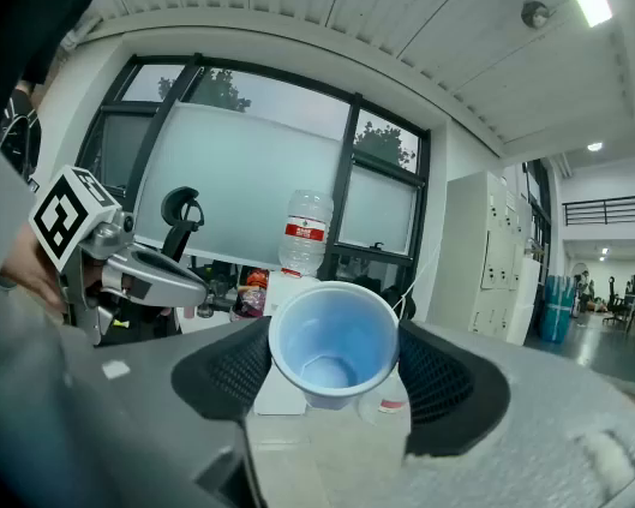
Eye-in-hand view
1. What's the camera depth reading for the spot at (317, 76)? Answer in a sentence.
It's roughly 122 centimeters from the lens.
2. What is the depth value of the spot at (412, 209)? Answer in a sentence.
It's roughly 160 centimeters from the lens.
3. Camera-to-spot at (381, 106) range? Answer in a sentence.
That's 142 centimeters.
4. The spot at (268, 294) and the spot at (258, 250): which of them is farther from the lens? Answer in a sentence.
The spot at (258, 250) is farther.
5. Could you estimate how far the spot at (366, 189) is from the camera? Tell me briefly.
Close to 149 centimeters.
